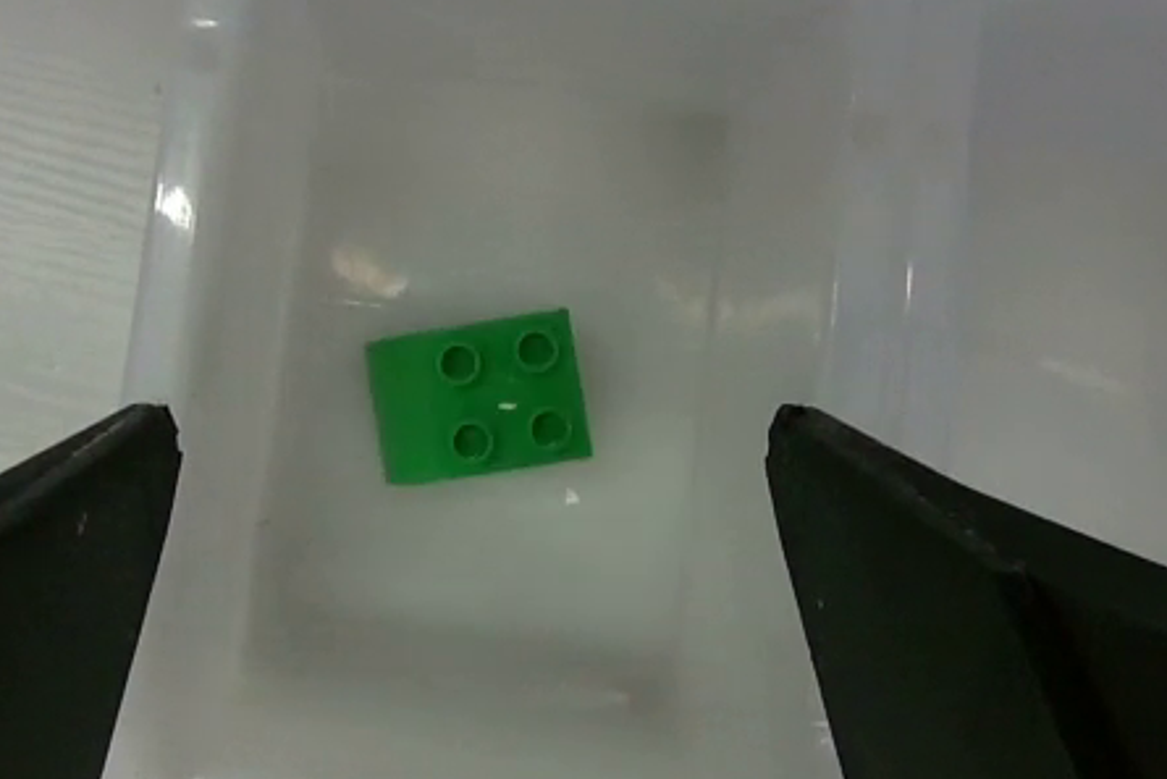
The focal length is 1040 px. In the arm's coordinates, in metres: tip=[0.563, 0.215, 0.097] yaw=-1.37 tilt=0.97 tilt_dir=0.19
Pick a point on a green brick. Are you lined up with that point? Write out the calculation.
Green brick: at (478, 399)
Where the gripper would land if it went straight down: (463, 422)
Gap right in the picture ≈ 0.003 m
Gap up in the picture ≈ 0.005 m
Picture right, in the arm's axes = (cos(yaw), sin(yaw)) = (cos(-1.37), sin(-1.37)) = (0.199, -0.980)
Picture up, in the arm's axes = (-sin(yaw), cos(yaw)) = (0.980, 0.199)
Move = gap right * picture right + gap up * picture up = 0.003 * (0.199, -0.980) + 0.005 * (0.980, 0.199) = (0.005, -0.002) m
New position = tip + move = (0.563, 0.215) + (0.005, -0.002) = (0.568, 0.213) m
Length of the move = sqrt(0.005^2 + (-0.002)^2) = 0.005 m
Lined up (within 0.02 m)? 0.005 < 0.02, so yes
